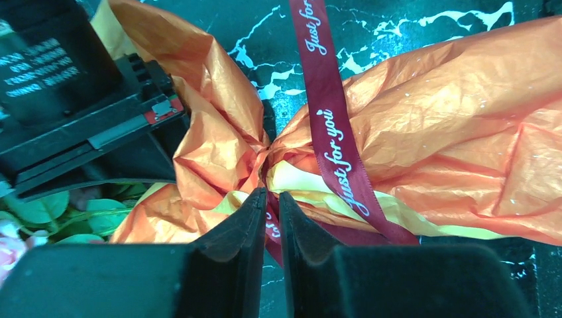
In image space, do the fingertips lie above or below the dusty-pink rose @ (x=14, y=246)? above
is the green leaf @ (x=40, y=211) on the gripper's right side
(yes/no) no
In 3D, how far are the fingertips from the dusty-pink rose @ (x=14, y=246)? 17.0 centimetres
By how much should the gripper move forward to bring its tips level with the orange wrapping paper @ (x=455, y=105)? 2.9 centimetres
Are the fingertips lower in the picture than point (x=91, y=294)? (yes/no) no
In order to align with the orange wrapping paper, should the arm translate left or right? right
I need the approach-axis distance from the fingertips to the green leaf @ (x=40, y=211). 1.3 centimetres
